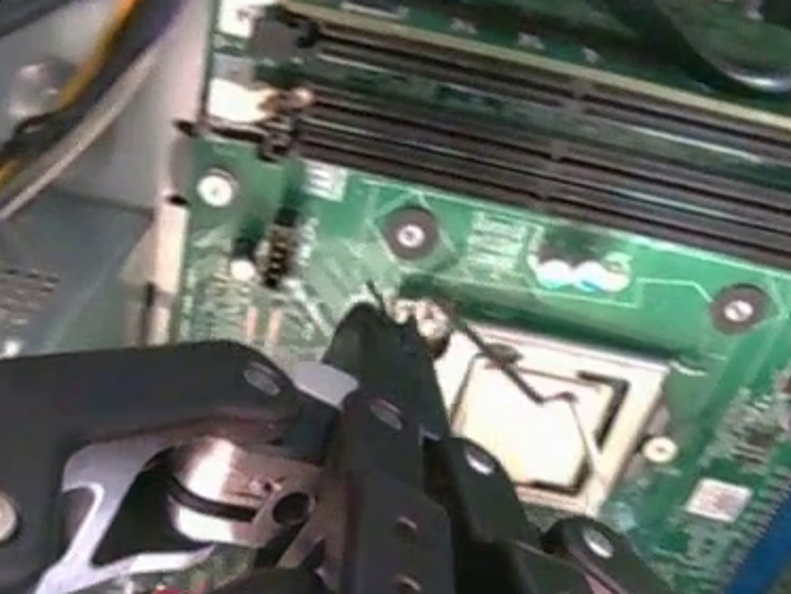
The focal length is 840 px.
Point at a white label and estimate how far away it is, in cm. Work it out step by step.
Pixel: (718, 499)
Edges: (693, 494), (744, 507)
Apparent size = sqrt((744 - 693)^2 + (507 - 494)^2) = 53 px
Physical size ≈ 1.4 cm
Distance from the camera = focal length * physical size / apparent size = 840 * 1.4 / 53 = 22.2 cm
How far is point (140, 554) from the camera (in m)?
0.106
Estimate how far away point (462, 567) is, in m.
0.108
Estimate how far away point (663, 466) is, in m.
0.213
